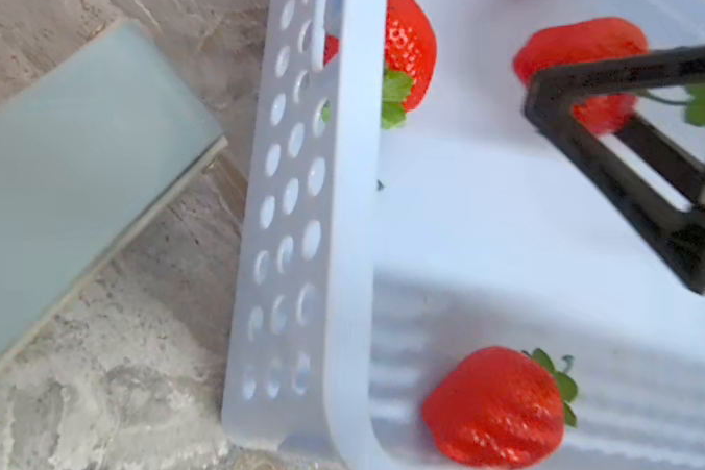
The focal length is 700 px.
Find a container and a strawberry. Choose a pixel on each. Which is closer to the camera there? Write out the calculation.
Container: at (436, 243), depth ≈ 25.4 cm
Strawberry: at (499, 417), depth ≈ 21.4 cm
Compare the depths: 21.4 < 25.4
Answer: strawberry
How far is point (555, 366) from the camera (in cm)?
27.7
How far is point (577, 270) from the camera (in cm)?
29.3
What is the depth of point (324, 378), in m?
0.126
